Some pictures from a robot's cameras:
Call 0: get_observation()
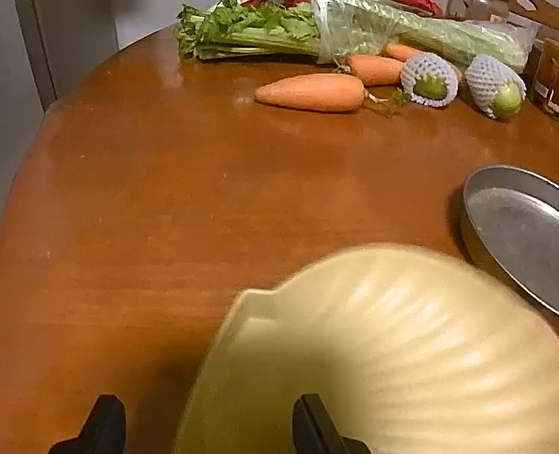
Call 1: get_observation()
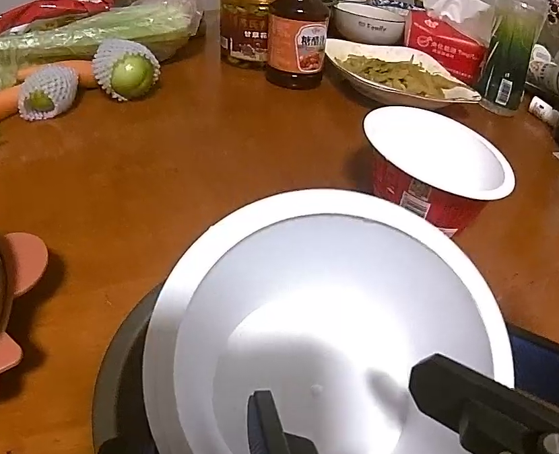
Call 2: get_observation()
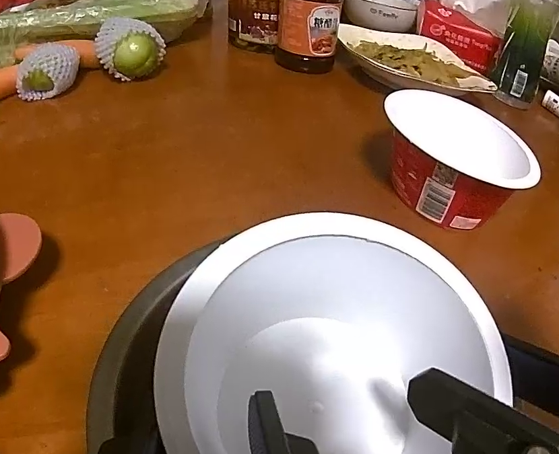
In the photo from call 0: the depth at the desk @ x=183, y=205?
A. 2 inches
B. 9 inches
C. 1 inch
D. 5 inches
B
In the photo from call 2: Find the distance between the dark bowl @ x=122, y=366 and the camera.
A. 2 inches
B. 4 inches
B
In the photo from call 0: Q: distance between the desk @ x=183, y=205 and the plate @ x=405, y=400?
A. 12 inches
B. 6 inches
B
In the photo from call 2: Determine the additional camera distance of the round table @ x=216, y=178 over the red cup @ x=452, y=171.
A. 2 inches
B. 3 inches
A
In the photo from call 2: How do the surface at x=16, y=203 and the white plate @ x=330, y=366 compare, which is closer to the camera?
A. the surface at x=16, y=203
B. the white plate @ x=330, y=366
B
